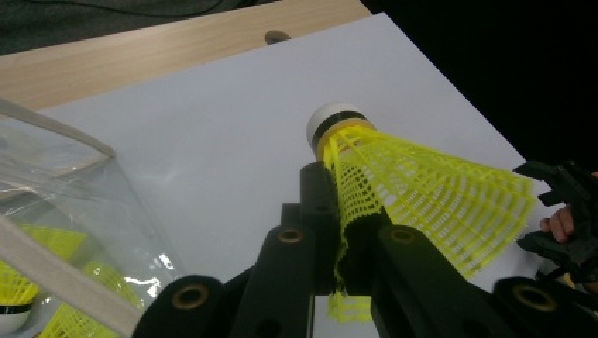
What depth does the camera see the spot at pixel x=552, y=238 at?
It's about 0.378 m away.
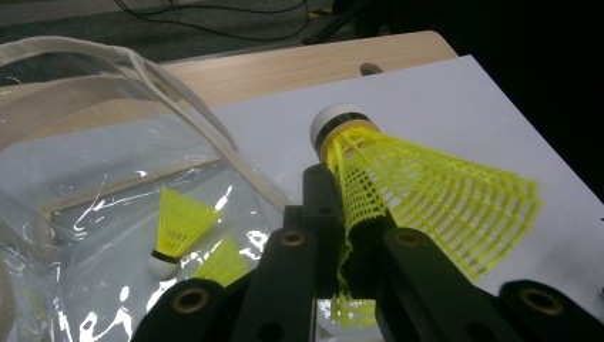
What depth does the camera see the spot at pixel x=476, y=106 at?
It's about 0.571 m away.
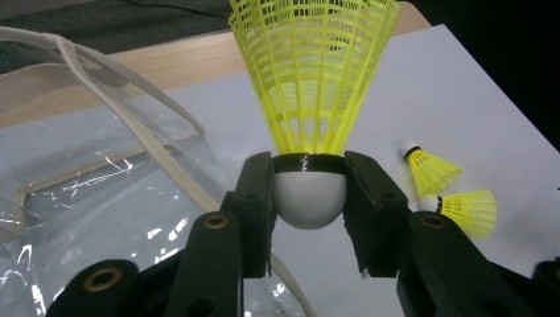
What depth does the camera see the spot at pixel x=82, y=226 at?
It's about 0.305 m away.
